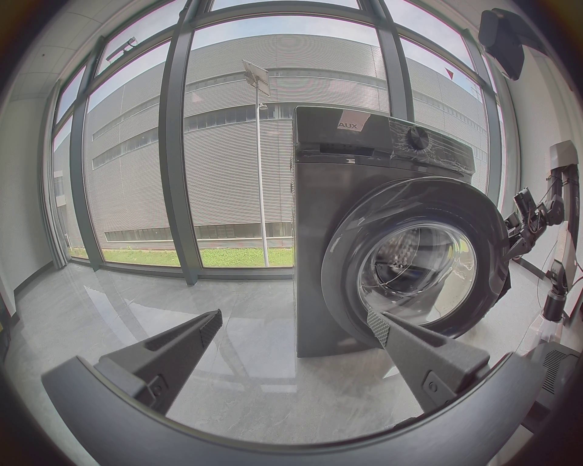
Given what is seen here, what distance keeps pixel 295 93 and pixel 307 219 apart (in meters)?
0.90

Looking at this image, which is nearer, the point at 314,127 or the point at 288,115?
the point at 314,127

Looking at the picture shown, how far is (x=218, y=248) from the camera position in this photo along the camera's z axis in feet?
3.54

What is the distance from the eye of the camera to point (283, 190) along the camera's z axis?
956 mm

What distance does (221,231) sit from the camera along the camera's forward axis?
103.7cm

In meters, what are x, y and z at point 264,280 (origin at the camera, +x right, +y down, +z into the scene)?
(-0.185, 0.334, 1.072)

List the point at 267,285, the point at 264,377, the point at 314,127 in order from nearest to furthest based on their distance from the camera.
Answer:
the point at 314,127 < the point at 264,377 < the point at 267,285

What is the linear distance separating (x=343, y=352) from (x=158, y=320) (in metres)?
0.97

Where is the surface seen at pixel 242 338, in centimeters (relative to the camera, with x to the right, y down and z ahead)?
(-22.3, 49.0, 62.8)

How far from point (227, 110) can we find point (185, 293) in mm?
1212

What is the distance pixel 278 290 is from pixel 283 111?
110.4cm

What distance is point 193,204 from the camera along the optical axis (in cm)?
96.2

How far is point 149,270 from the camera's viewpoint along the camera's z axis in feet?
3.47

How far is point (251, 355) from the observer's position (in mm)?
550

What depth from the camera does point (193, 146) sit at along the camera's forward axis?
83.6 centimetres

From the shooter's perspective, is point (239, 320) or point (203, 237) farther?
point (203, 237)

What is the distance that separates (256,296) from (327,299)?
657 millimetres

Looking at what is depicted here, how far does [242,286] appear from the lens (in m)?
1.01

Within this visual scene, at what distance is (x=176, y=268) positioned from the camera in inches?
43.66

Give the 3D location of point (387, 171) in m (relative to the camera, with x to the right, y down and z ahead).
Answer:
(0.213, -0.136, 0.301)

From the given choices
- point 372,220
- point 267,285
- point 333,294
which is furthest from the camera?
point 267,285

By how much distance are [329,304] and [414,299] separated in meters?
0.30

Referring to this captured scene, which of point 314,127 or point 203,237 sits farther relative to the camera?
point 203,237
